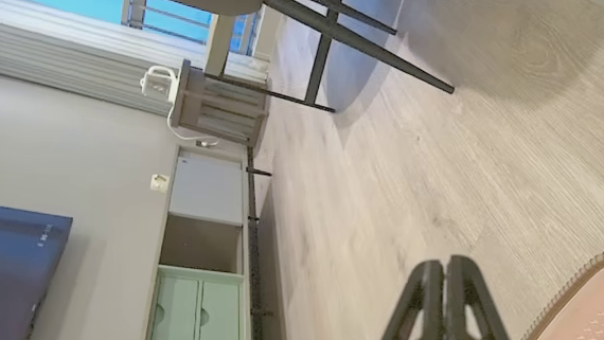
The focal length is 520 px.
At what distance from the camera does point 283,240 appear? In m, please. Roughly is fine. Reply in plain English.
Measured from the camera, point 283,240 is 2.42 metres away.
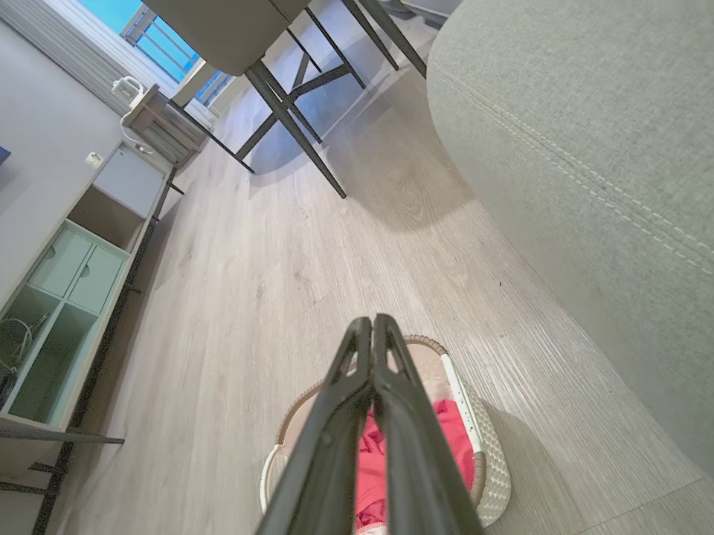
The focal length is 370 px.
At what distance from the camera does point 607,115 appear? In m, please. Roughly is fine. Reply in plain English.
Measured from the camera, point 607,115 is 0.22 metres away.
